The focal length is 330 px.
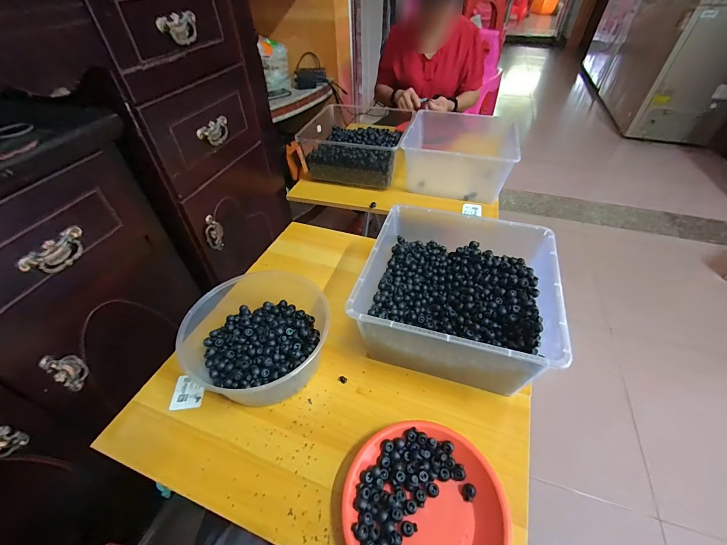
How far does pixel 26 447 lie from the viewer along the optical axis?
1.641 ft

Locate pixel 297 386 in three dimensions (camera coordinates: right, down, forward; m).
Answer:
(-0.105, 0.181, 0.516)

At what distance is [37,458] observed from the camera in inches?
20.35

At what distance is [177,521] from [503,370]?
3.001 ft

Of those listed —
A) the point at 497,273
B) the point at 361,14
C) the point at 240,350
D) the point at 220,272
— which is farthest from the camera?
the point at 361,14

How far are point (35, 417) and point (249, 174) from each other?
602mm

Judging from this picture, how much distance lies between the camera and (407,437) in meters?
0.454

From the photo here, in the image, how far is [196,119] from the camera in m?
0.608

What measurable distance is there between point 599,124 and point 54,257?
9.572 ft

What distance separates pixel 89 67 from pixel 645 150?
2.572 metres

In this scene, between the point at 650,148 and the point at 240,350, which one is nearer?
the point at 240,350

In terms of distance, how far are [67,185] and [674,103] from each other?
258.7cm

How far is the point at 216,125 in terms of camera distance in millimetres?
655

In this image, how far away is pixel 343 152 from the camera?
2.948ft

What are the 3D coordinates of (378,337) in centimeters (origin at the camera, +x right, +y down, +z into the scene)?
(2.3, 10.3, 51.6)

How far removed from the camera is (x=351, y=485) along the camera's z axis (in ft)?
1.365

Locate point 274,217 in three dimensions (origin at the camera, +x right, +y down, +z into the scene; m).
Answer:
(-0.263, -0.162, 0.962)

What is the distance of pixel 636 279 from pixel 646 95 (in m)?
1.185

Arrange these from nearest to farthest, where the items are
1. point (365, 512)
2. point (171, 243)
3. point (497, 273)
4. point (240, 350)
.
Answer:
1. point (365, 512)
2. point (240, 350)
3. point (497, 273)
4. point (171, 243)

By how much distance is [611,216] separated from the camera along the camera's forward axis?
59.17 inches

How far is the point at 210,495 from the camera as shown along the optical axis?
431mm

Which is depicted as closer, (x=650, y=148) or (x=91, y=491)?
(x=91, y=491)

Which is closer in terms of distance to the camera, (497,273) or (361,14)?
(497,273)
